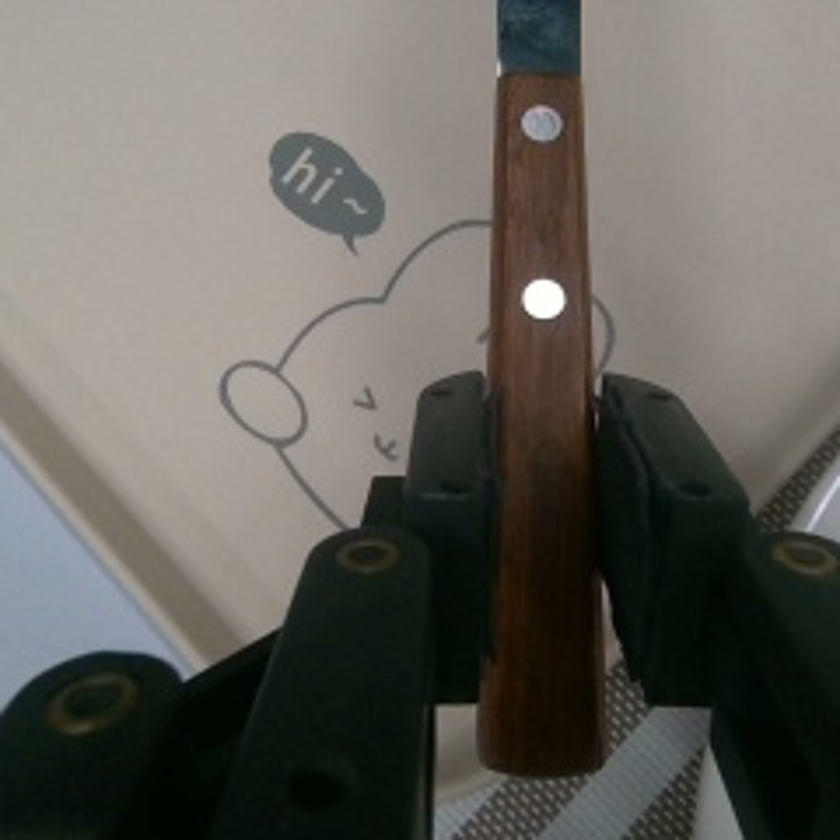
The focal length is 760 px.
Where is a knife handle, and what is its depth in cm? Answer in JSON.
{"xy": [540, 708], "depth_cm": 8.7}
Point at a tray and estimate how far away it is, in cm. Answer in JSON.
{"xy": [152, 197], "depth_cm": 17.2}
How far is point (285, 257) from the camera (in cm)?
16.7
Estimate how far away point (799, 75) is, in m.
0.164
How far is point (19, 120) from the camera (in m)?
0.179
